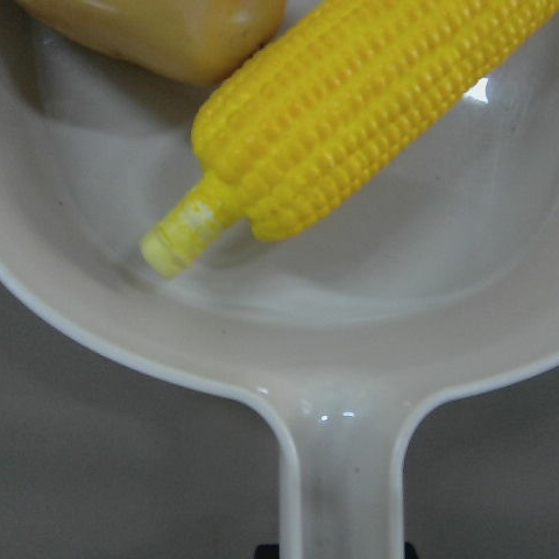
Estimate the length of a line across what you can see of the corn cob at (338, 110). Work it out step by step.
Real size ≈ 4.8 cm
Endpoints: (277, 39), (385, 164)
Size in pixels = sqrt((385 - 277)^2 + (164 - 39)^2) = 165 px
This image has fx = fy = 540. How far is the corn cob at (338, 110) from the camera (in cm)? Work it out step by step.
Depth = focal length * real size / size in pixels = 540 * 4.8 / 165 = 15.7 cm
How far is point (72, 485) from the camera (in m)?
0.194
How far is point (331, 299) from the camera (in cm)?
19.5
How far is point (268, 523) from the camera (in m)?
0.200
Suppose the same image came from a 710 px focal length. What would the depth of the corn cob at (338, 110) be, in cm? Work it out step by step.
Depth = focal length * real size / size in pixels = 710 * 4.8 / 165 = 20.7 cm
